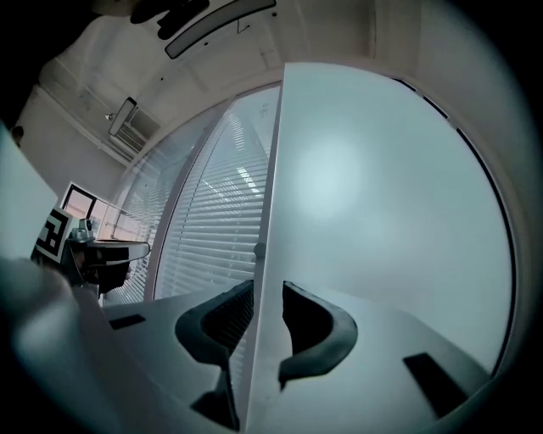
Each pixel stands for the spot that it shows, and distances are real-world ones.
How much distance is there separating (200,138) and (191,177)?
12.35 inches

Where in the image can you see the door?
[373,196]

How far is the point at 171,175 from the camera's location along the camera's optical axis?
555 millimetres

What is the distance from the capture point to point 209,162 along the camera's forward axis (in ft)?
1.587

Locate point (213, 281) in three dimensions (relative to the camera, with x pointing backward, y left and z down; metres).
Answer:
(-0.289, 0.147, 0.165)

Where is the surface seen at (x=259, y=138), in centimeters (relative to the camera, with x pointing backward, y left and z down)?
(-43.7, 4.5, -29.5)

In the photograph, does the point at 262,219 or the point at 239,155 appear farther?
the point at 239,155

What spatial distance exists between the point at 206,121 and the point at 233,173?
0.700 m

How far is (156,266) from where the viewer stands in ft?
1.155

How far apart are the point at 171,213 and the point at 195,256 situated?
22.9 cm

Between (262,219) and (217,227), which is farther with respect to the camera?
(217,227)

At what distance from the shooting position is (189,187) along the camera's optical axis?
18.12 inches

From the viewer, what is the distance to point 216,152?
49.8cm

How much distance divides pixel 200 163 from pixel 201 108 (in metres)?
0.969

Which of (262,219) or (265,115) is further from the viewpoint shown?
(265,115)

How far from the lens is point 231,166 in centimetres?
42.5

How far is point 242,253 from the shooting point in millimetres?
292

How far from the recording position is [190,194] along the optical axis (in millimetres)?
443
